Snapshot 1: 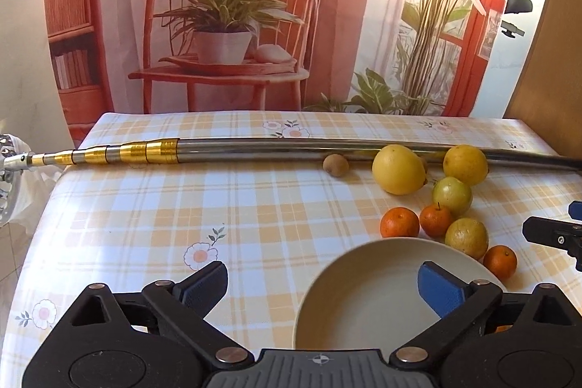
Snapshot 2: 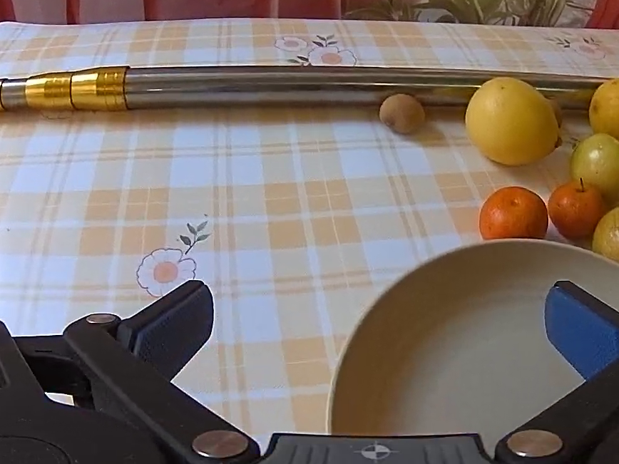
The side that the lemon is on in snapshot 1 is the right.
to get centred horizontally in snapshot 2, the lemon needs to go left.
